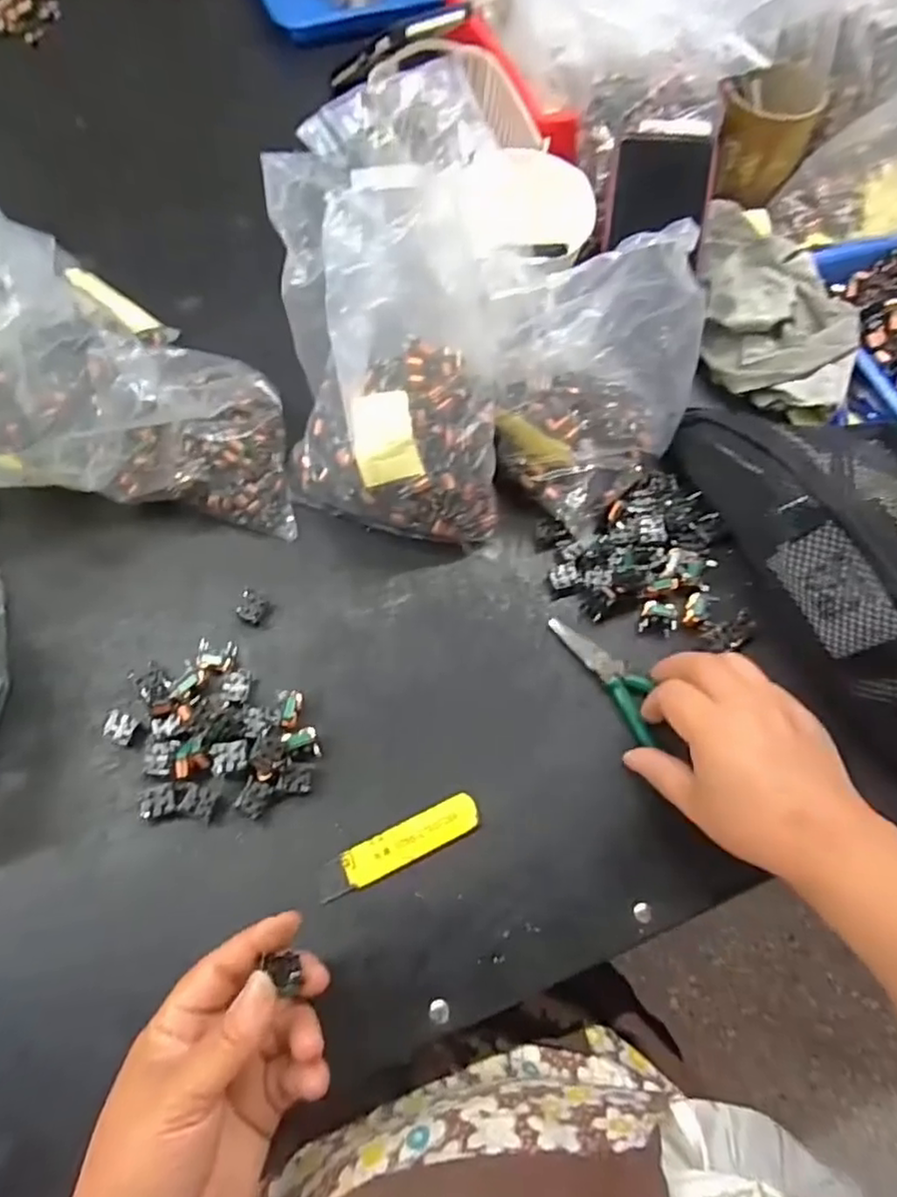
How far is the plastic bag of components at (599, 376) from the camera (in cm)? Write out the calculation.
Edge pixels: (634, 236), (577, 534)
True span across the view ≈ 20.2 cm
Apparent span = √((634 − 577)² + (534 − 236)²) = 303 px
Focal length ≈ 660 px
Distance from the camera = focal length × true span ÷ apparent span = 660 × 20.2 ÷ 303 = 44.0 cm
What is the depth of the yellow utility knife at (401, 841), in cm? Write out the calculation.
Edge pixels: (322, 886), (477, 807)
True span across the view ≈ 10.0 cm
Apparent span = √((477 − 322)² + (886 − 807)²) = 174 px
Distance from the camera = focal length × true span ÷ apparent span = 660 × 10.0 ÷ 174 = 37.9 cm
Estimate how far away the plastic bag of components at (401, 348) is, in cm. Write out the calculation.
Edge pixels: (386, 165), (423, 540)
True span across the view ≈ 24.6 cm
Apparent span = √((423 − 386)² + (540 − 165)²) = 377 px
Distance from the camera = focal length × true span ÷ apparent span = 660 × 24.6 ÷ 377 = 43.1 cm
